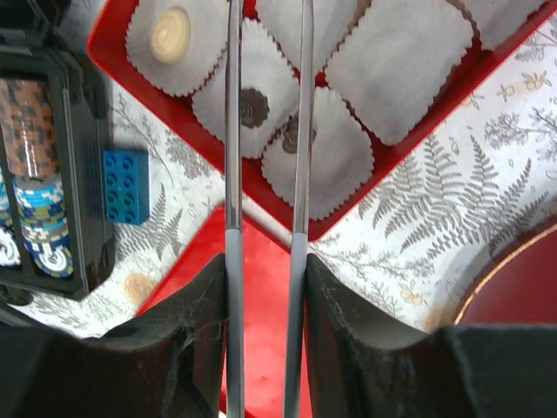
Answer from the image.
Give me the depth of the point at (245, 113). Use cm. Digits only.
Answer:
28.5
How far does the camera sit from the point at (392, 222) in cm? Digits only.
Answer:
30.3
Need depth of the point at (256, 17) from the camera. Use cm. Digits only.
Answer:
25.1
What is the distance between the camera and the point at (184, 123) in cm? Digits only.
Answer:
26.4
